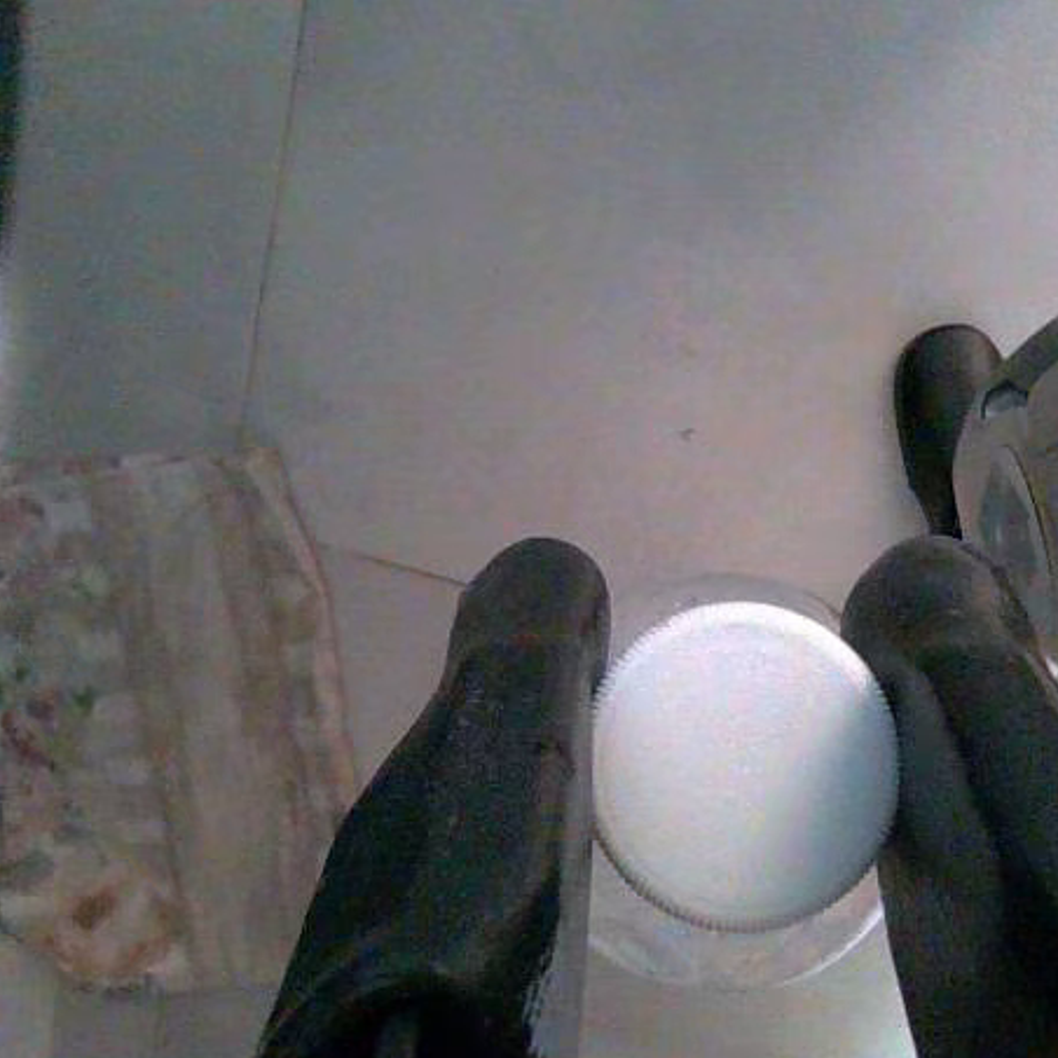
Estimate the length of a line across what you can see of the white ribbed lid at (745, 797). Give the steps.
True size ≈ 2.8 cm
Edges: (745, 602), (745, 932)
Size in the image = 932 - 602 = 330 px
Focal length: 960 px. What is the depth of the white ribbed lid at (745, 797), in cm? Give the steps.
Depth = focal length * true size / size in the image = 960 * 2.8 / 330 = 8.1 cm
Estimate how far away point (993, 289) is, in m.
0.579
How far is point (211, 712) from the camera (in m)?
0.689
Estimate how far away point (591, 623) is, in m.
0.090
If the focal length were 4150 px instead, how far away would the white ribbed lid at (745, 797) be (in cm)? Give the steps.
Depth = focal length * true size / size in the image = 4150 * 2.8 / 330 = 35.2 cm
